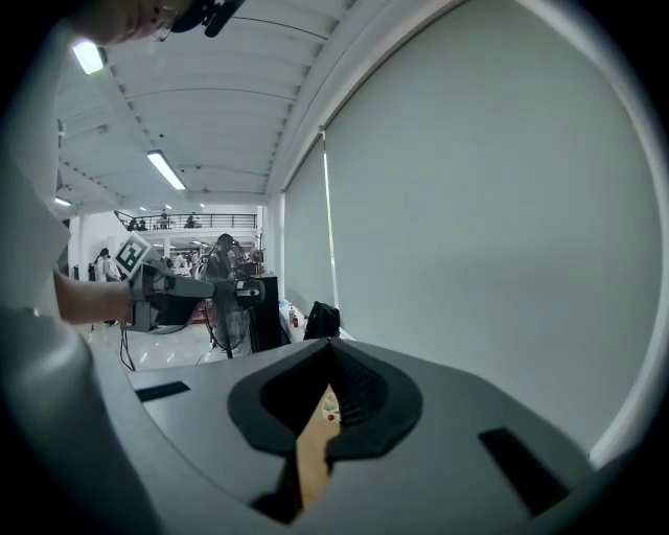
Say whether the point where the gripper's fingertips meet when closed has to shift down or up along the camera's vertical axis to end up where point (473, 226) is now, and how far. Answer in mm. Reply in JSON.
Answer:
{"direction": "up", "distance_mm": 182}

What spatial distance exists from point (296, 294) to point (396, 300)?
6.254 ft

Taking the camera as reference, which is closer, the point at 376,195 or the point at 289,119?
the point at 376,195

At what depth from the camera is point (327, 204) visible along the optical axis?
1.412 meters

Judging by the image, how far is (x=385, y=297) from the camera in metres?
0.887

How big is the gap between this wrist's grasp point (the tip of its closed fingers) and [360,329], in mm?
1121

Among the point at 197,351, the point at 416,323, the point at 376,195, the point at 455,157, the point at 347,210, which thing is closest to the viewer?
the point at 455,157

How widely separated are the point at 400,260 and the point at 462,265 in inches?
12.21

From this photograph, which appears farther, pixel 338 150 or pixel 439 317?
pixel 338 150

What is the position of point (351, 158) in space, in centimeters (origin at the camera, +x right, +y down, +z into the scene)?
(12.8, -77.1, 104.5)

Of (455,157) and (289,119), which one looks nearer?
(455,157)

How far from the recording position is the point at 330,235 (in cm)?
140.2

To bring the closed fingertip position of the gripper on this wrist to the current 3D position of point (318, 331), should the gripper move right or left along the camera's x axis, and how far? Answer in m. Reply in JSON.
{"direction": "left", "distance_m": 0.147}

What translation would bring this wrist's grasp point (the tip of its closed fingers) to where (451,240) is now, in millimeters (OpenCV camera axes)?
(464, -137, 430)

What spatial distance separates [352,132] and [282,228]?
2.334 meters

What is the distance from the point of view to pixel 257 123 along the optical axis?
59.65 inches

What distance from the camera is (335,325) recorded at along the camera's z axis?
1418 millimetres

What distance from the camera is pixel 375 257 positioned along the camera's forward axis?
937 millimetres

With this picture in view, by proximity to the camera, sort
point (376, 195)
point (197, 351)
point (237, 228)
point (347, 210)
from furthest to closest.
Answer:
point (237, 228)
point (197, 351)
point (347, 210)
point (376, 195)

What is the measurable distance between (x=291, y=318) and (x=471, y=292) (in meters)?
2.156

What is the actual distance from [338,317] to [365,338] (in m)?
0.420

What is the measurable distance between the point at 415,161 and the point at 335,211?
787 millimetres

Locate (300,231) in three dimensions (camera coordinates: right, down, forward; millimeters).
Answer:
(-458, -416, 2083)

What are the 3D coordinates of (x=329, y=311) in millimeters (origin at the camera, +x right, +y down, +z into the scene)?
(-44, 462, 1429)

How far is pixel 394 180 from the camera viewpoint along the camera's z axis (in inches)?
29.68

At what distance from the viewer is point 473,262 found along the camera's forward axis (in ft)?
1.519

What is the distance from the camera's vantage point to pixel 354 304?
115.6 cm
